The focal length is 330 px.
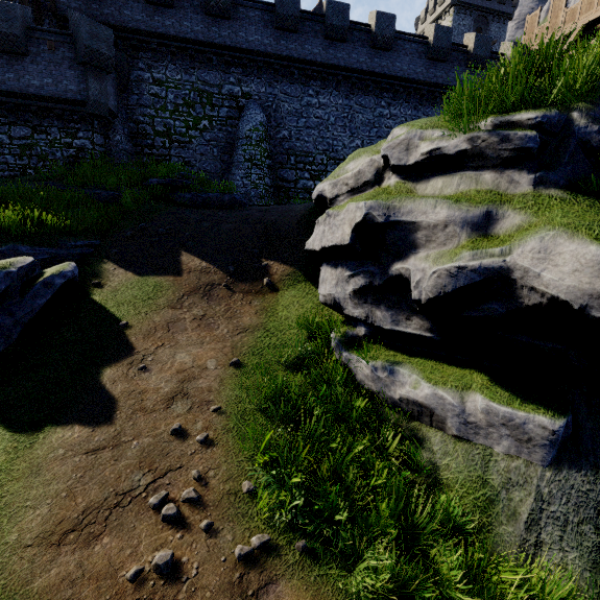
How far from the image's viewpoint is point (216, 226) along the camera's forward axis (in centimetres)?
1388

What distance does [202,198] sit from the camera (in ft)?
53.9

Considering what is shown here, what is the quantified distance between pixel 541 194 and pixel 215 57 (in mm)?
21251

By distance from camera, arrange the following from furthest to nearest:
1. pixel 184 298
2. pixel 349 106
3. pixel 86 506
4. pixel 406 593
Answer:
1. pixel 349 106
2. pixel 184 298
3. pixel 86 506
4. pixel 406 593

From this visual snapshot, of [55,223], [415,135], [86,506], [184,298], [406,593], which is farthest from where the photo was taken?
[55,223]

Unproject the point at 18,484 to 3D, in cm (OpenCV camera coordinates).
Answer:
(-426, 281, 521)

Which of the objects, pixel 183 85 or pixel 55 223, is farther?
pixel 183 85

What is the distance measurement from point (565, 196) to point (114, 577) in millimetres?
8354

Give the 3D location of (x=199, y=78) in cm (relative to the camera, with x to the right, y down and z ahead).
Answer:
(-586, -1304, 2005)

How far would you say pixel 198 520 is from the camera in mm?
5049

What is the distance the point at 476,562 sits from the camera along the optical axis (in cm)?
472

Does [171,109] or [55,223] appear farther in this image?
[171,109]

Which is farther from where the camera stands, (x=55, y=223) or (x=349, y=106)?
(x=349, y=106)

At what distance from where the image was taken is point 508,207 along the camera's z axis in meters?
5.35

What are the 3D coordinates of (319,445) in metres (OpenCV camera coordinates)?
(0.37, 2.66, 6.08)

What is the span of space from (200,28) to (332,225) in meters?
19.1

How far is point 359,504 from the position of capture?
5628 millimetres

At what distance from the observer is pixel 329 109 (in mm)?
21796

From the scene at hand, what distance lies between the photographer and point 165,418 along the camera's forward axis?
21.4 feet

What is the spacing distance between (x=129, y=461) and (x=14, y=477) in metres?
1.61

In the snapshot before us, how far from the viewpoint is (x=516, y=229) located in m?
5.16

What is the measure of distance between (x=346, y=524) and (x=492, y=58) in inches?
1157

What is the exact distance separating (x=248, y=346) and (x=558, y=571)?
714cm
